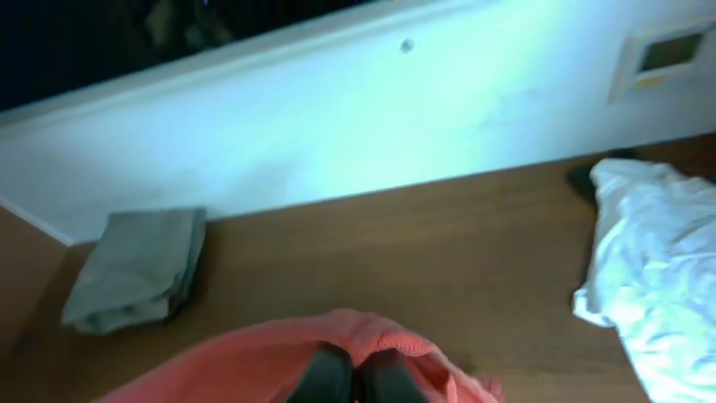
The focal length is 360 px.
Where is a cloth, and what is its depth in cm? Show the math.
Pixel: (130, 290)
Endpoints: (112, 330), (168, 210)
Size in the image = sqrt((168 - 112)^2 + (330 - 210)^2) = 132 px
Actual size: about 29.3 cm
Depth = focal length * actual size / size in the image = 360 * 29.3 / 132 = 79.9 cm
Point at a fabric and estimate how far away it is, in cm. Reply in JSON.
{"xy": [647, 292], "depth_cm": 56.0}
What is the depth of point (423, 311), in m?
0.65
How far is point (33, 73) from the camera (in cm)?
67.8
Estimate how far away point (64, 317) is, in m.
0.79
